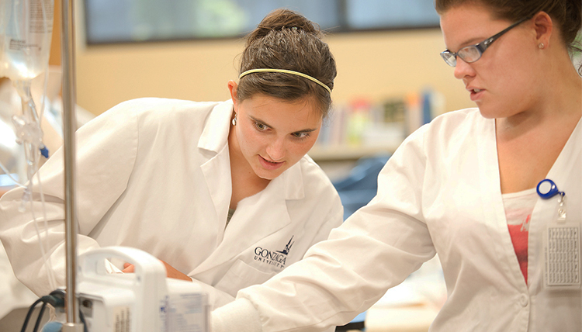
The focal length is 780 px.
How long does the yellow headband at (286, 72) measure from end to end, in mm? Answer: approx. 145 mm
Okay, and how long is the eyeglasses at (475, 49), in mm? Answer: approx. 131 mm
